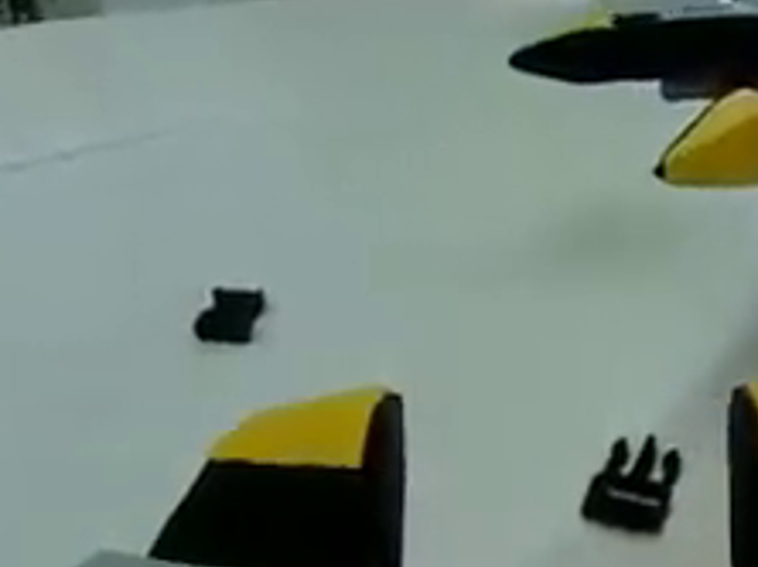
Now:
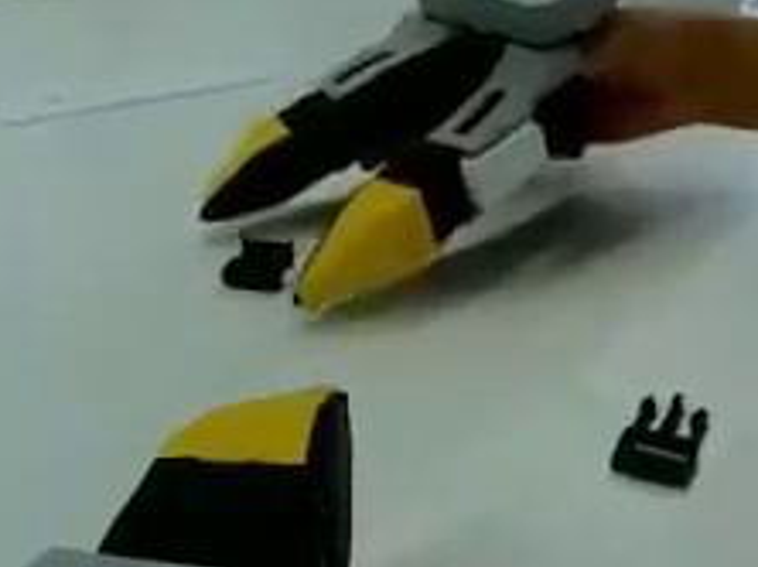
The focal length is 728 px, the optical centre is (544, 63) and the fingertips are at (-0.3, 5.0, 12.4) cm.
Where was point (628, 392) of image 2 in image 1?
[599, 435]
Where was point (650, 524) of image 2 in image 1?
out of view
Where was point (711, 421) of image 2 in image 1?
[683, 464]
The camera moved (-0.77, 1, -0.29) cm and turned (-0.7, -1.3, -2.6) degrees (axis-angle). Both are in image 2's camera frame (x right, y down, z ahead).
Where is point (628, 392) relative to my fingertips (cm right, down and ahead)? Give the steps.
Match in image 1: (599, 435)
Lens distortion: too large to triangulate
Depth by eye ≈ 18.9 cm
Right of the camera ≈ 2.4 cm
Down from the camera ≈ 9.2 cm
From the fingertips = (right, down, depth) - fingertips = (2.4, 9.2, 18.9) - (-0.3, 5.0, 12.4) = (2.7, 4.2, 6.5) cm
Between the fingers? no
